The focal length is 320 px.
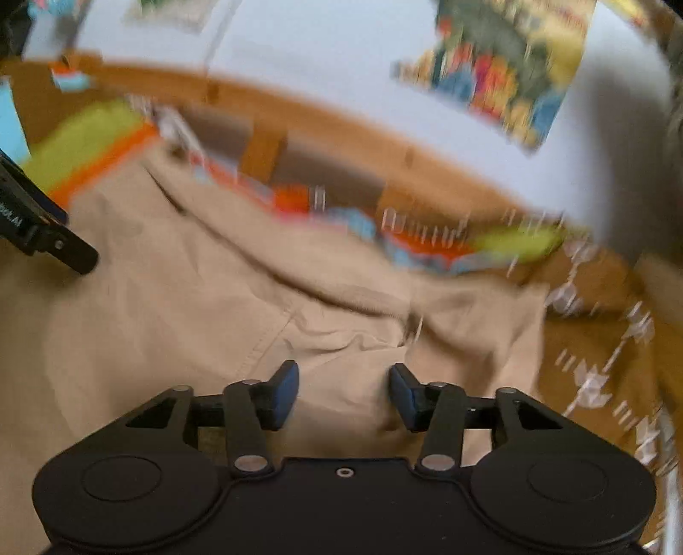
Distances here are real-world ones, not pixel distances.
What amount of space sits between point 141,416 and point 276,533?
5.6 centimetres

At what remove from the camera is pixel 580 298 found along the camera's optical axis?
213 mm

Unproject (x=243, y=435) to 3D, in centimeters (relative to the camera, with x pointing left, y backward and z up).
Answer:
(2.4, -6.6, -3.2)

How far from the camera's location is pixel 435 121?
14.87 inches

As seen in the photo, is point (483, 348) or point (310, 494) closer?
point (310, 494)

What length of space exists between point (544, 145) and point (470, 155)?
0.392ft

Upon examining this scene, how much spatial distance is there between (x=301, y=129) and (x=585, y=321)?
1.198ft

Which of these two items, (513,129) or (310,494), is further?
(513,129)

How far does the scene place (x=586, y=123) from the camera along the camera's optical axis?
0.320 metres

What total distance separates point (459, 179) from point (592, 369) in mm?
255

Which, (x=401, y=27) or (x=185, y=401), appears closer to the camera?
(x=185, y=401)

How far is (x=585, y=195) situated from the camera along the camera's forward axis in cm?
36.4

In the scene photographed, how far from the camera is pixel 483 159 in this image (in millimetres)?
385

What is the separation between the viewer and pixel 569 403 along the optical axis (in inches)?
6.81

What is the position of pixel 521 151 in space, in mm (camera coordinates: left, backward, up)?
(-249, -368, 202)

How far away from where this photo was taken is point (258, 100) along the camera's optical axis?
342 mm

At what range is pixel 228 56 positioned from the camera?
37.9cm

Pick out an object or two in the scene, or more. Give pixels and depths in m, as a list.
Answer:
- brown patterned blanket (605, 363): 0.181 m
